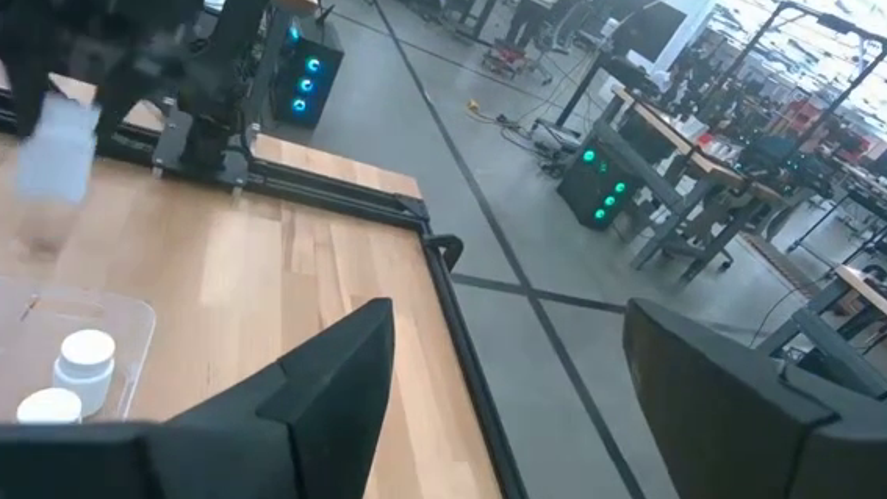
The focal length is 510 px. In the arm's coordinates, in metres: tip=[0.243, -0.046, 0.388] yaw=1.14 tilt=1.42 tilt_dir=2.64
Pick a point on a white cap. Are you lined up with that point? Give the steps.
White cap: at (50, 407)
Where the gripper would land if it went straight down: below the image
Offset right in the image ≈ -0.170 m
Offset up in the image ≈ 0.154 m
Image right, in the arm's axes = (cos(yaw), sin(yaw)) = (cos(1.14), sin(1.14)) = (0.418, 0.909)
Image up, in the arm's axes = (-sin(yaw), cos(yaw)) = (-0.909, 0.418)
Move = offset right · image right + offset up · image up = -0.170 · (0.418, 0.909) + 0.154 · (-0.909, 0.418) = (-0.211, -0.090) m
Goal = tip + move = (0.243, -0.046) + (-0.211, -0.090) = (0.032, -0.136) m
Length of the move = √((-0.211)² + (-0.090)²) = 0.229 m
Lined up (within 0.02 m)? 0.229 ≥ 0.02, so no
